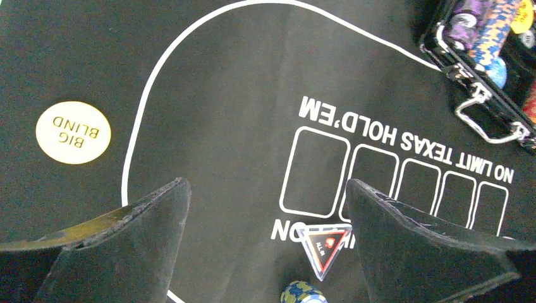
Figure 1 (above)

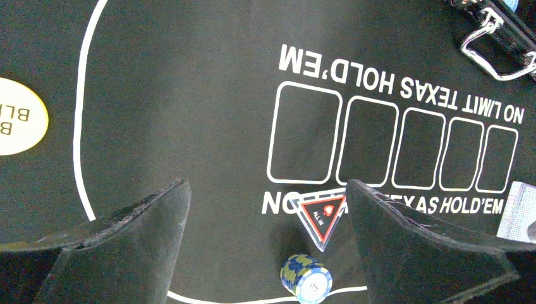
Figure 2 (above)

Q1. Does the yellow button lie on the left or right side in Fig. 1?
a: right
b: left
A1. b

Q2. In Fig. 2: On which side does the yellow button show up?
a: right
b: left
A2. b

